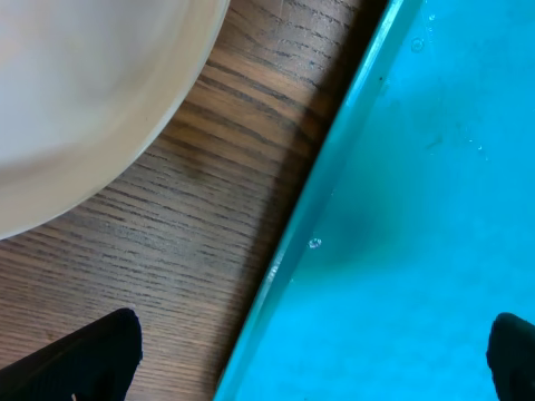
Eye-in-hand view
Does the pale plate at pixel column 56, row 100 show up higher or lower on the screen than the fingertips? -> Higher.
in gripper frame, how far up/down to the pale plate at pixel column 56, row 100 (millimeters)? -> 52 mm up.
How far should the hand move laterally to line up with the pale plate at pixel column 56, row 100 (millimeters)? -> 75 mm left.
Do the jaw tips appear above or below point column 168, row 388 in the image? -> Above.
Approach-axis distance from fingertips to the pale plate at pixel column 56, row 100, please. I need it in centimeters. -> 3.7 cm.
